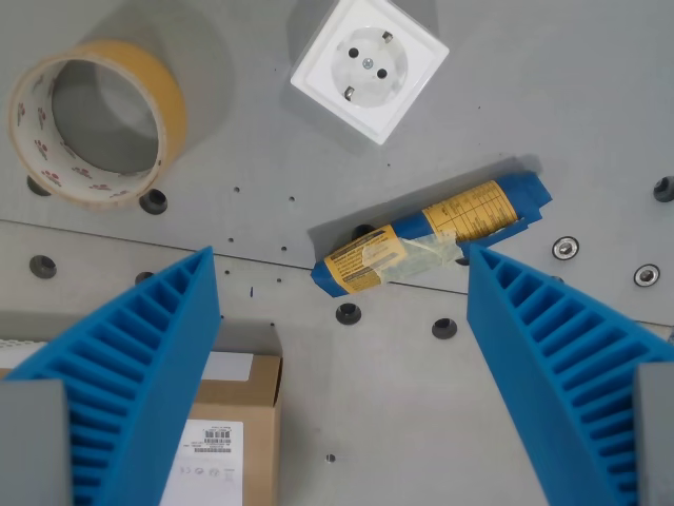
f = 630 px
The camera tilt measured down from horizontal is 65 degrees.
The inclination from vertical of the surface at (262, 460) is 89 degrees.
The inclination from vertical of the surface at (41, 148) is 2 degrees.
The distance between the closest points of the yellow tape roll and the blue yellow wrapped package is 107 mm.
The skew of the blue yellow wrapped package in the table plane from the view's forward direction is 66 degrees.
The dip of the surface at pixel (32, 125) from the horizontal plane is 88 degrees.
